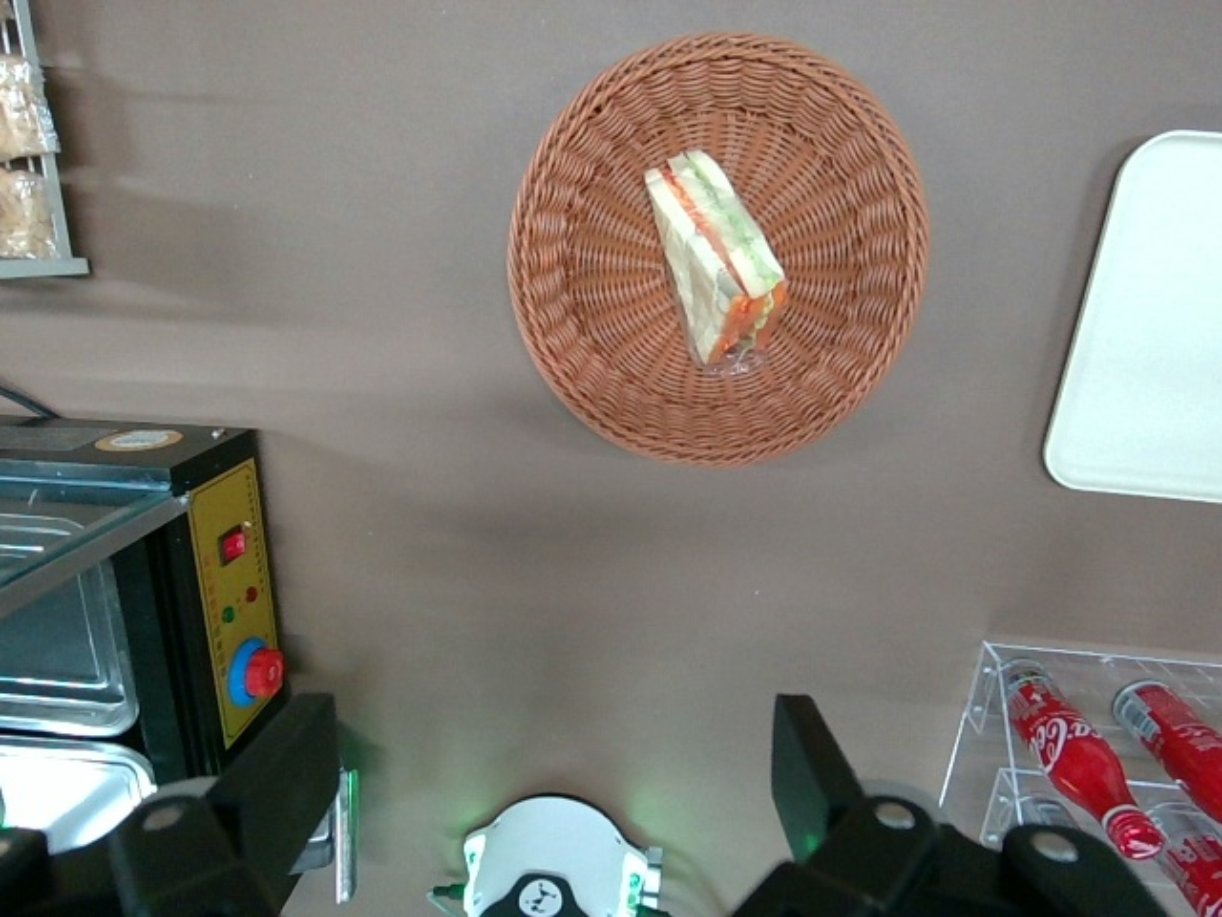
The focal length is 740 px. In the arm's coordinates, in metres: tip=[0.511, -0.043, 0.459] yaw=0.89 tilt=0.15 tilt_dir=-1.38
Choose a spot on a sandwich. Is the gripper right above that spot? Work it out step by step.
Sandwich: pixel (728, 272)
Where the gripper would land: (650, 380)
Gap right in the picture ≈ 0.053 m
Gap up in the picture ≈ 0.084 m
Picture right, in the arm's axes = (cos(yaw), sin(yaw)) = (cos(0.89), sin(0.89)) = (0.629, 0.777)
Picture up, in the arm's axes = (-sin(yaw), cos(yaw)) = (-0.777, 0.629)
Move = gap right × picture right + gap up × picture up = 0.053 × (0.629, 0.777) + 0.084 × (-0.777, 0.629) = (-0.032, 0.094) m
Goal = tip + move = (0.511, -0.043) + (-0.032, 0.094) = (0.479, 0.051) m
Length of the move = √((-0.032)² + 0.094²) = 0.099 m
Lined up (within 0.02 m)? 0.099 ≥ 0.02, so no
